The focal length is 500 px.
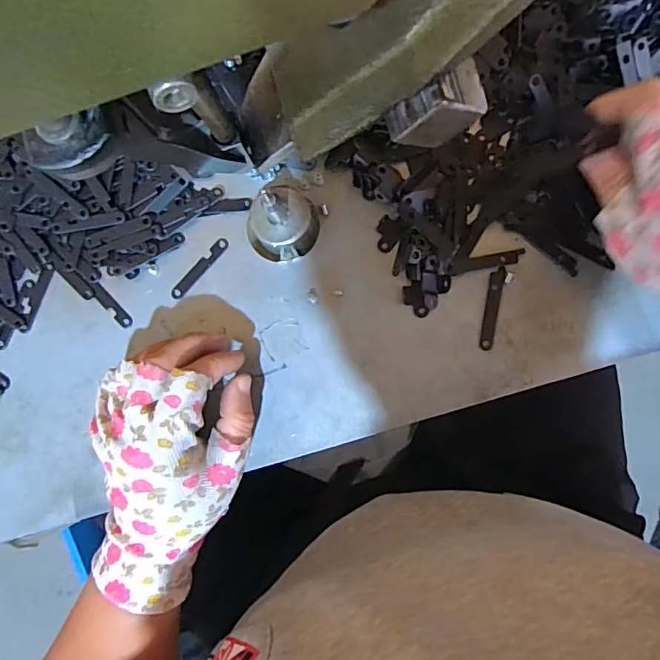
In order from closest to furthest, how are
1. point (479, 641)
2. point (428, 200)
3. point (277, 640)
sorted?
1. point (479, 641)
2. point (277, 640)
3. point (428, 200)

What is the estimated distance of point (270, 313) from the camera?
334mm

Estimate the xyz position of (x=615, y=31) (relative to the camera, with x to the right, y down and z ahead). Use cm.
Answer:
(17.5, -18.3, 30.6)

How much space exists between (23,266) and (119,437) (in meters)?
0.164

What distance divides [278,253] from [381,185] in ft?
0.265

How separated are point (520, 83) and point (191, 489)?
31.6 cm

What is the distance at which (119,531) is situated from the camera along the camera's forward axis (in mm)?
287

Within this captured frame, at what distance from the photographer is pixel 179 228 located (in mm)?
342

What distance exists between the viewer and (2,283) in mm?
347

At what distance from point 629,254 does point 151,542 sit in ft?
0.986

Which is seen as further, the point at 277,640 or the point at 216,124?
the point at 277,640

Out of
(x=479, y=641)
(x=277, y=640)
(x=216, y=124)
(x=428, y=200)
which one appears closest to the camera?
(x=216, y=124)

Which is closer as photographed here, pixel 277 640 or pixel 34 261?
pixel 277 640

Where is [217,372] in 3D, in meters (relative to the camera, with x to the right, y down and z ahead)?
(-0.064, 0.024, 0.283)

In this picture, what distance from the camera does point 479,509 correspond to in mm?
339

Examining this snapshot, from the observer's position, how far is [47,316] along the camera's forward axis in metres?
0.349

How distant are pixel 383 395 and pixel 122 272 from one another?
0.195 meters

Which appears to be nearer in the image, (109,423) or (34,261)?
(109,423)

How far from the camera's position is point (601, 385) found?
47.2 centimetres

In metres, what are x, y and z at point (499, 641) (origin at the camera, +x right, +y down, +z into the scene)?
(0.080, 0.147, 0.235)

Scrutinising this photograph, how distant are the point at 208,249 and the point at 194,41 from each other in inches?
9.87

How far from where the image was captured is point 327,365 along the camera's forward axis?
1.076 feet

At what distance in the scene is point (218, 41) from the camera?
9.9 centimetres
